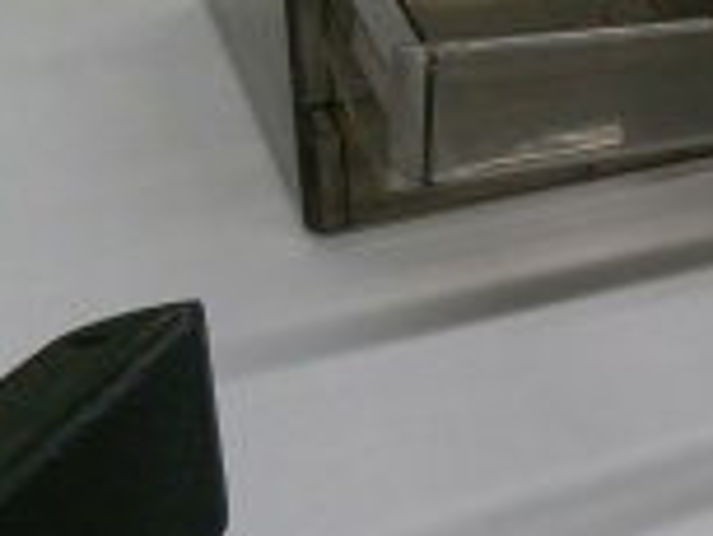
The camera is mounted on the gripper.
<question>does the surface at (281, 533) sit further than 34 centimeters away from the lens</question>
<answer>Nope.</answer>
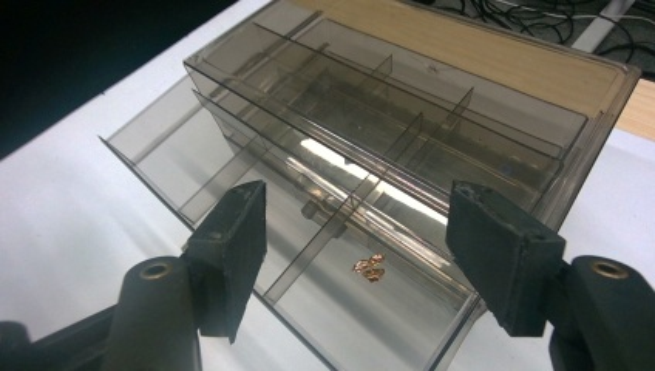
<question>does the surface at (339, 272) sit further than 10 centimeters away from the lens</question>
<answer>Yep.</answer>
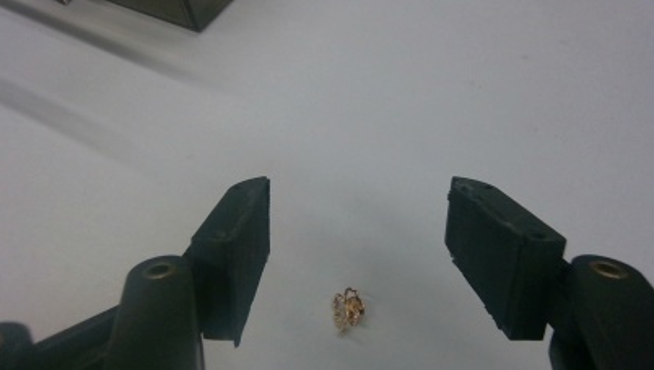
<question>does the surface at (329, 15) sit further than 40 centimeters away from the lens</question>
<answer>Nope.</answer>
